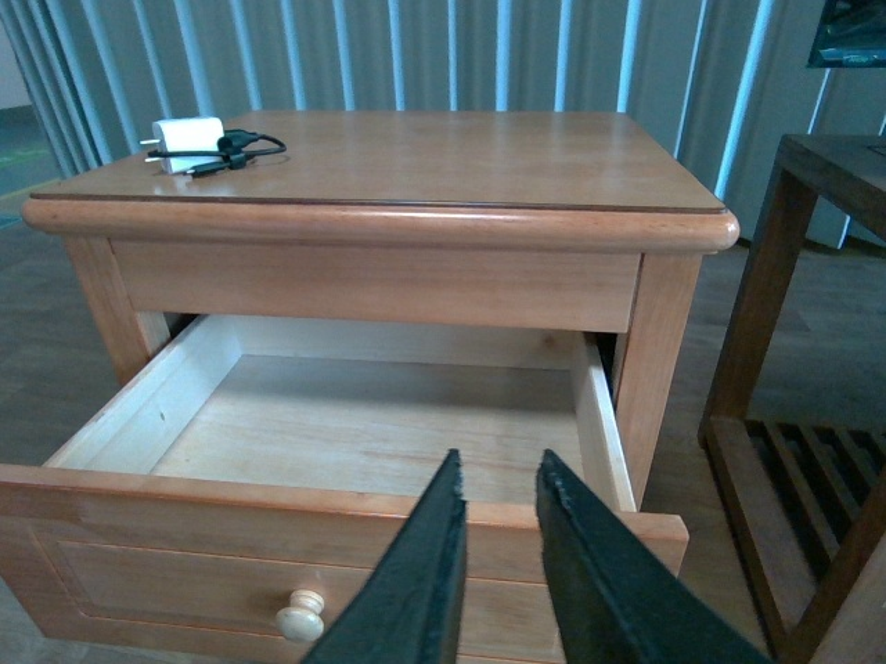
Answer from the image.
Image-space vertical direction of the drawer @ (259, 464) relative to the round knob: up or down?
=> up
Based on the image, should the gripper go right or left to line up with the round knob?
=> left
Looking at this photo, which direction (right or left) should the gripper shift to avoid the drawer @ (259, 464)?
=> right
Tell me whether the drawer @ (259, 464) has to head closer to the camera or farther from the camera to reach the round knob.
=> closer
